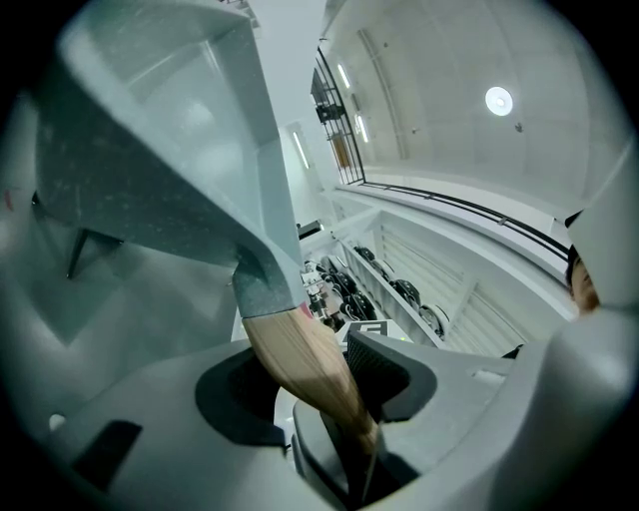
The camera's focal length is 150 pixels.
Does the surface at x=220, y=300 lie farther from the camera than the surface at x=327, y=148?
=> No.
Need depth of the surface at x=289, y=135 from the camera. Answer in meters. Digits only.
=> 4.00
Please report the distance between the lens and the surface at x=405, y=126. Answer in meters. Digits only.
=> 3.84
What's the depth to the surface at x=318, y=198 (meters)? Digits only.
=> 5.61
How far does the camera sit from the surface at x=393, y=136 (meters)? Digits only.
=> 4.56
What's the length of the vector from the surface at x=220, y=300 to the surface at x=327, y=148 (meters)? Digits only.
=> 4.50
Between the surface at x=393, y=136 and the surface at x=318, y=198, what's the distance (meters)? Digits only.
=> 3.92
